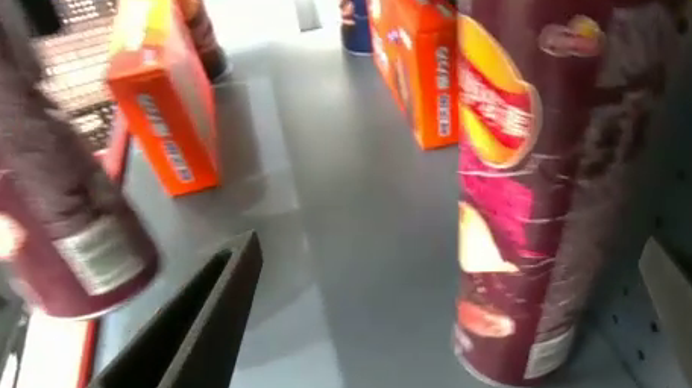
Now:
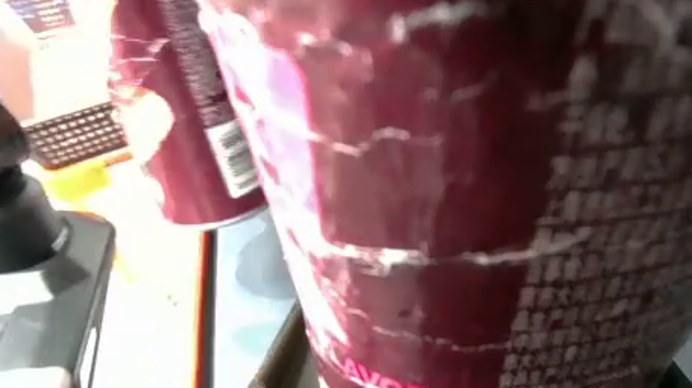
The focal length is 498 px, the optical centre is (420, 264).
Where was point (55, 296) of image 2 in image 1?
out of view
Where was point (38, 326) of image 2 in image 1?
out of view
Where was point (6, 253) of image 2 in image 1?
out of view
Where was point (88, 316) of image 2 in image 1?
[5, 345]
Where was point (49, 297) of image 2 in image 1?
out of view
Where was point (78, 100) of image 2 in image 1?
out of view
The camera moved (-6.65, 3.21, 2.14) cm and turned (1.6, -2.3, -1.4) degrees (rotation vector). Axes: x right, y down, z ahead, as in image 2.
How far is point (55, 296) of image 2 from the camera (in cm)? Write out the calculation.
Match in image 1: out of view, so can't triangulate
Depth by eye ≈ 45.3 cm
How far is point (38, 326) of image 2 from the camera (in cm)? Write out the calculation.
Match in image 1: out of view, so can't triangulate
Depth by eye ≈ 42.9 cm
